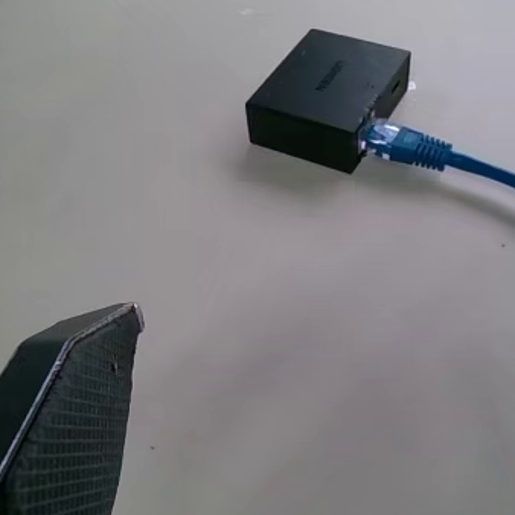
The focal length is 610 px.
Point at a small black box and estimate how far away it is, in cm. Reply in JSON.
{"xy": [335, 83], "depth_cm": 22.7}
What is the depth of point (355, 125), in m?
0.211
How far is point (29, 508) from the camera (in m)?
0.061
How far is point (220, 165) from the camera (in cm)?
23.5
